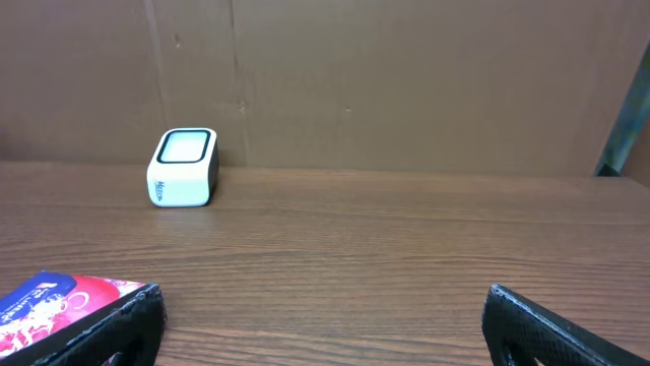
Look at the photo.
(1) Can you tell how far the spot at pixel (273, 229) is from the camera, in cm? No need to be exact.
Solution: About 46 centimeters.
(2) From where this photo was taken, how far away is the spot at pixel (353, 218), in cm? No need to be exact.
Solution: I'd estimate 49 centimeters.
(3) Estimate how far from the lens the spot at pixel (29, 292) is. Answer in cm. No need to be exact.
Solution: That's 27 centimeters.
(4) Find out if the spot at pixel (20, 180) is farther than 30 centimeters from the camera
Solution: Yep
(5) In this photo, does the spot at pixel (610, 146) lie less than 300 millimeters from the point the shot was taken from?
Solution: Nope
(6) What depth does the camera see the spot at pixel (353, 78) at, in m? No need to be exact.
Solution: About 0.58 meters from the camera.
